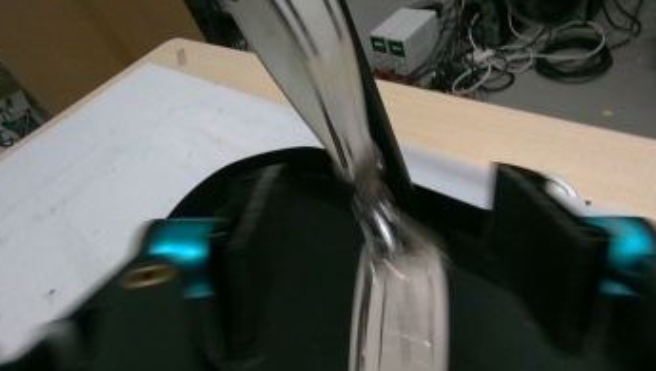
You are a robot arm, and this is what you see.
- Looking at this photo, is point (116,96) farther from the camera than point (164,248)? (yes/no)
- yes
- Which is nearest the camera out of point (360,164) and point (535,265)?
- point (535,265)
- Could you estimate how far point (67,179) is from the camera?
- 44.4 cm
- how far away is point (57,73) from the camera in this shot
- 172.5 cm
